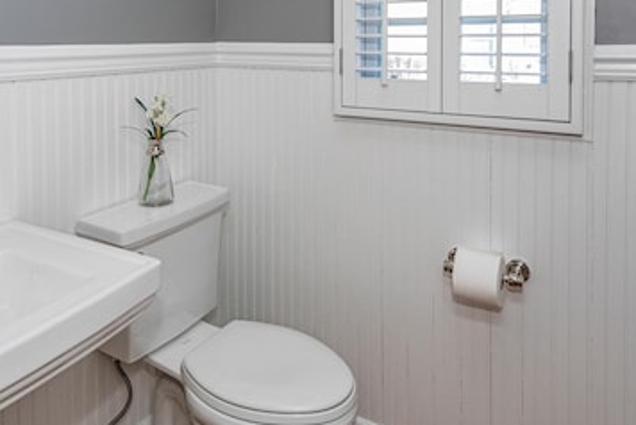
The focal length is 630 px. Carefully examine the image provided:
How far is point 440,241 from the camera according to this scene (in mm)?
1786

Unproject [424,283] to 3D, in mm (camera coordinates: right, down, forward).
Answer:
(303, 202, 1833)

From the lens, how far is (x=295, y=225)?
2045 mm

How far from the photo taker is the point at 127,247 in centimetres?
157

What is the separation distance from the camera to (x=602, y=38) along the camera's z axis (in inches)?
58.5

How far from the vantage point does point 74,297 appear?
1.08m

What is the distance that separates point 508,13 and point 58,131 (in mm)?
1175

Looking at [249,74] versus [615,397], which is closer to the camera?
[615,397]

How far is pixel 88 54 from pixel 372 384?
1291 mm

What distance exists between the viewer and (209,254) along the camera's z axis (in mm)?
1947

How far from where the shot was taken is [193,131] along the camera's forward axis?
206cm

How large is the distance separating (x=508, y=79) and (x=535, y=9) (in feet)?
0.57

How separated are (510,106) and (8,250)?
1233 millimetres

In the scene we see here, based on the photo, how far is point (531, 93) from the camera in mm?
1566

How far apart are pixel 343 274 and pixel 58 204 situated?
0.88 m

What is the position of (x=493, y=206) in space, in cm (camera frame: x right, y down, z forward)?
(46, -2, 169)

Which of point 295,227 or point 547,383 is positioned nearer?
point 547,383

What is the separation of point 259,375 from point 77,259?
0.55 m

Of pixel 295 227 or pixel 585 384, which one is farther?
pixel 295 227

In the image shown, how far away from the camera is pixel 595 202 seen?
156 centimetres

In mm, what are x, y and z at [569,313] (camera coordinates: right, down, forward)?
(634, 254, 1637)
